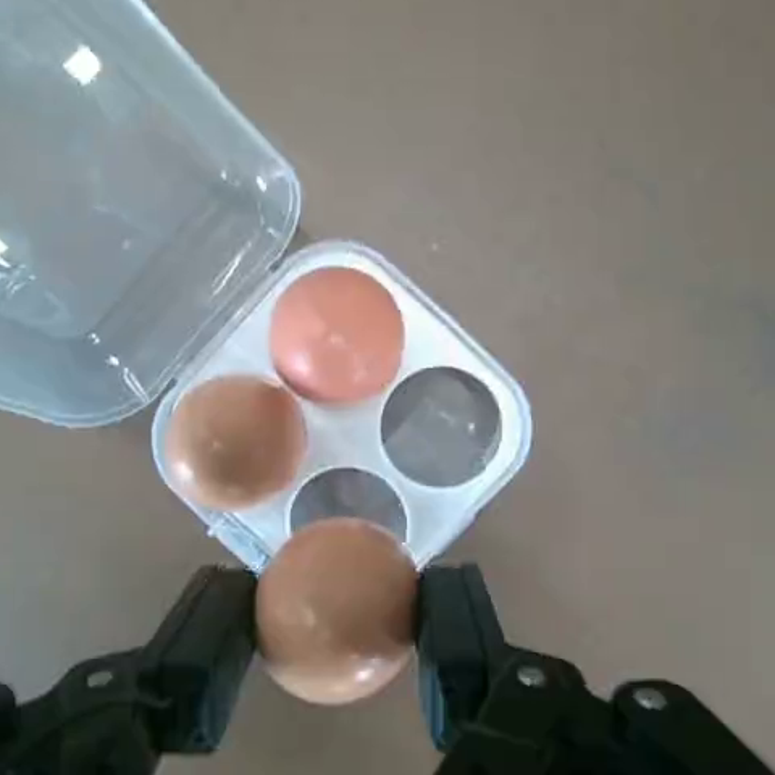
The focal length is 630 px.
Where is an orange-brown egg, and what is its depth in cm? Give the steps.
Position in the image: (336, 594)
Endpoints: (327, 705), (341, 518)
Size in the image = √((341 - 327)² + (705 - 518)²) = 188 px
Actual size ≈ 3.8 cm
Distance = focal length × actual size / size in the image = 630 × 3.8 / 188 = 12.7 cm
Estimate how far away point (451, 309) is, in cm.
23.4
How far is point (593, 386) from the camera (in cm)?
23.7
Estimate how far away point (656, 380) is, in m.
0.237
